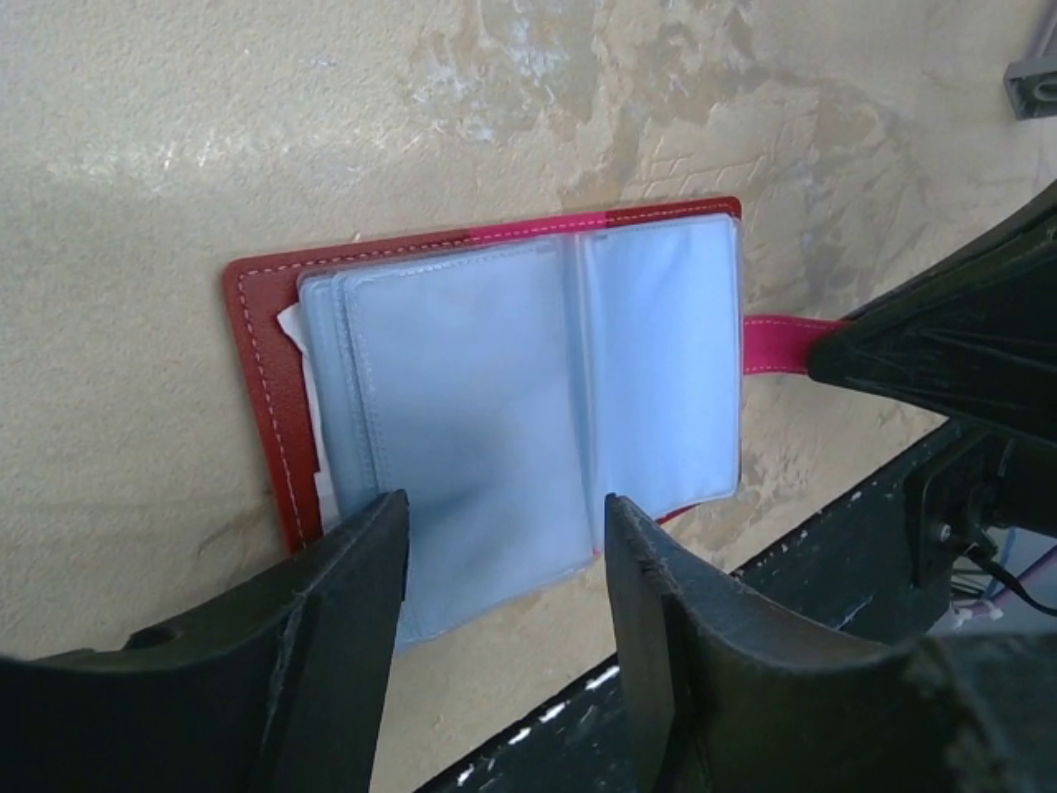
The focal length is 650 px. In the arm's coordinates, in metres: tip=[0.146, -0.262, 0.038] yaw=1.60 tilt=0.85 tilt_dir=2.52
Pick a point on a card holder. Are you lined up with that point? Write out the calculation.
Card holder: at (512, 384)
Going straight down, the gripper lands at: (466, 487)
Offset right in the picture ≈ 0.013 m
Offset up in the picture ≈ 0.025 m
Picture right, in the arm's axes = (cos(yaw), sin(yaw)) = (cos(1.60), sin(1.60)) = (-0.029, 1.000)
Picture up, in the arm's axes = (-sin(yaw), cos(yaw)) = (-1.000, -0.029)
Move = offset right * picture right + offset up * picture up = 0.013 * (-0.029, 1.000) + 0.025 * (-1.000, -0.029) = (-0.025, 0.012) m
Target = tip + move = (0.146, -0.262) + (-0.025, 0.012) = (0.121, -0.250) m
Distance to move = sqrt((-0.025)^2 + 0.012^2) = 0.028 m
Lined up (within 0.02 m)? 0.028 >= 0.02, so no
